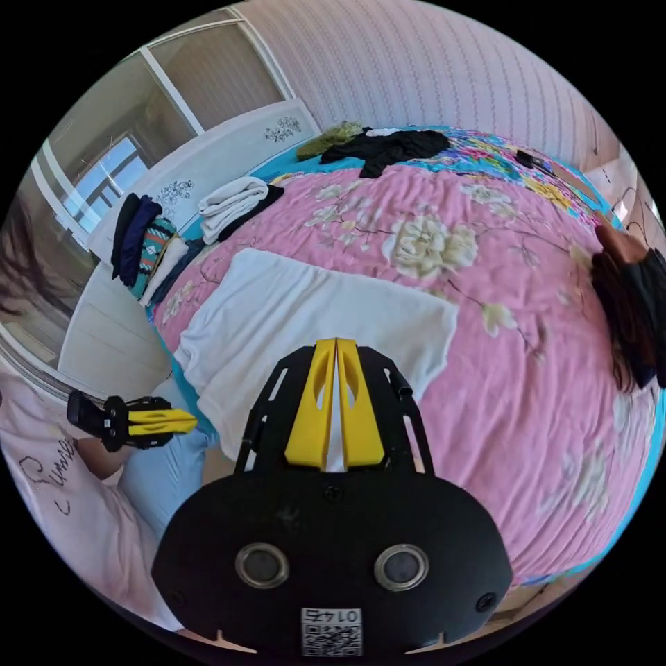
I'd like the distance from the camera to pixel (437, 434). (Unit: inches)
It's 7 inches away.
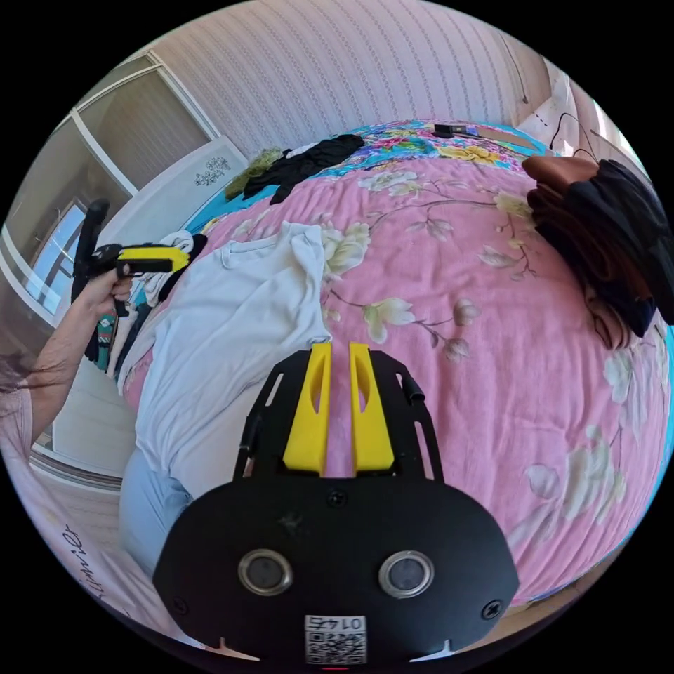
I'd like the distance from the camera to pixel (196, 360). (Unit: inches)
It's 12 inches away.
